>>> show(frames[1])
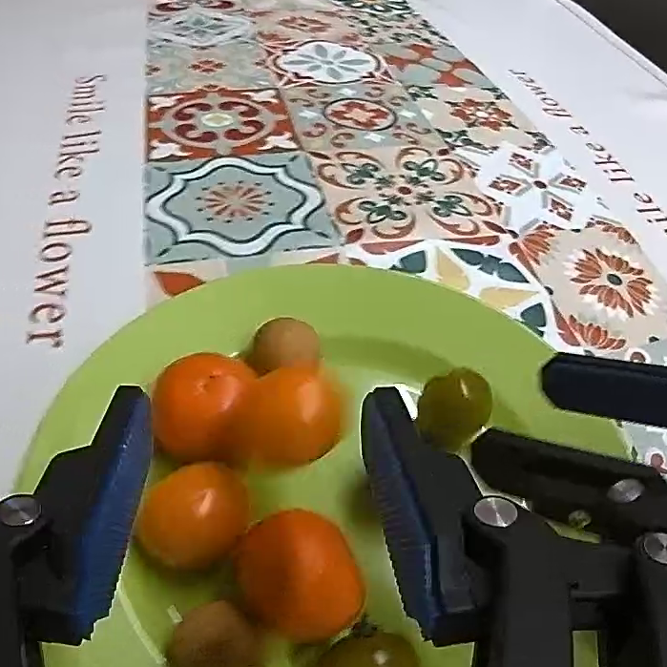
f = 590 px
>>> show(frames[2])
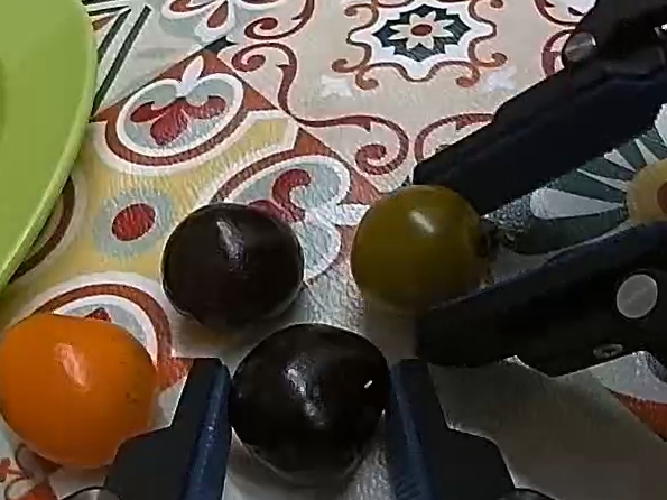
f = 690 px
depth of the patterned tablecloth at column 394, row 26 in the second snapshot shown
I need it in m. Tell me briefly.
I'd say 0.205m.
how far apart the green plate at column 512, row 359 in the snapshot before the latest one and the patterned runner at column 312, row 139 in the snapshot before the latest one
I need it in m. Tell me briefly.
It comes to 0.207m.
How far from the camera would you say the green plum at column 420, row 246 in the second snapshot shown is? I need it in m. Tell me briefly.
About 0.125m.
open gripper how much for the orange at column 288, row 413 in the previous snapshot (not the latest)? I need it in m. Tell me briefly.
Looks like 0.032m.
